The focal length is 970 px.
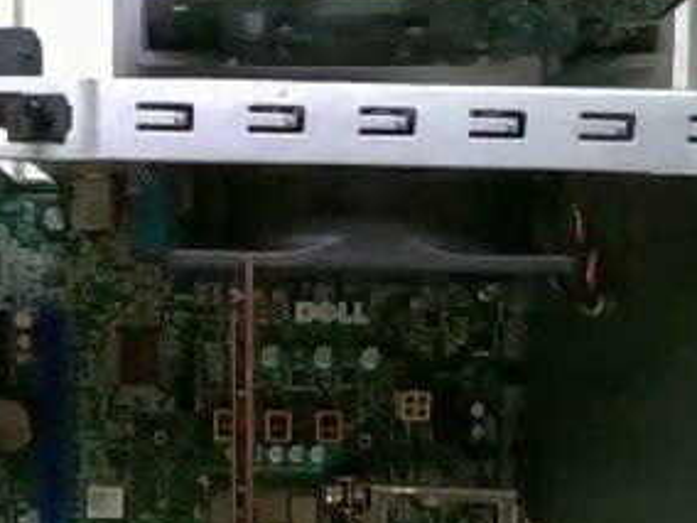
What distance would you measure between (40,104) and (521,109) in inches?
3.76

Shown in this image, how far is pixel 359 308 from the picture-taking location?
1.176 ft

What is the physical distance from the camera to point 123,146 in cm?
19.2

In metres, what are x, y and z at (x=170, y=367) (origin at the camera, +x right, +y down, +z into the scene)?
(-0.064, 0.038, 0.346)

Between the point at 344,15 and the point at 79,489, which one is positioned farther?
the point at 79,489

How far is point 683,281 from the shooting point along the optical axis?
262mm

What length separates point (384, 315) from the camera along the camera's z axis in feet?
1.18

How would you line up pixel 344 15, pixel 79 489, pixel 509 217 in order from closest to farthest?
pixel 509 217 → pixel 344 15 → pixel 79 489

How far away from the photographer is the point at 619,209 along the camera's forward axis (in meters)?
0.29

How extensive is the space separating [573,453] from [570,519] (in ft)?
0.07

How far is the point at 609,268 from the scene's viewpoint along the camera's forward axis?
0.30m

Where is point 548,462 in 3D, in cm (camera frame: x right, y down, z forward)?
(6.8, 7.0, 34.4)

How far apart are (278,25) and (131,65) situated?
72 millimetres

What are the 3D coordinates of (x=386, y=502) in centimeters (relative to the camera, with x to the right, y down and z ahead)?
(1.3, 8.6, 34.9)

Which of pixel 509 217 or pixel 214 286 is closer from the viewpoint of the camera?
pixel 509 217

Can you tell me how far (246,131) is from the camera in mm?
196

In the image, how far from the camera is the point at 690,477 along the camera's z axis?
25.2 cm

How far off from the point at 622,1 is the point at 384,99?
14.1 cm

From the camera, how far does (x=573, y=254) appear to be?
12.14 inches

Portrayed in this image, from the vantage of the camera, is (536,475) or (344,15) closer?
(344,15)

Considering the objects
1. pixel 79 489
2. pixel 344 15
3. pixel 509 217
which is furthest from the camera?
pixel 79 489

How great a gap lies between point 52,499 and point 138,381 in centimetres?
5.3

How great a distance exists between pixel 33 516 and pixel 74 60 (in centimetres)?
16.9
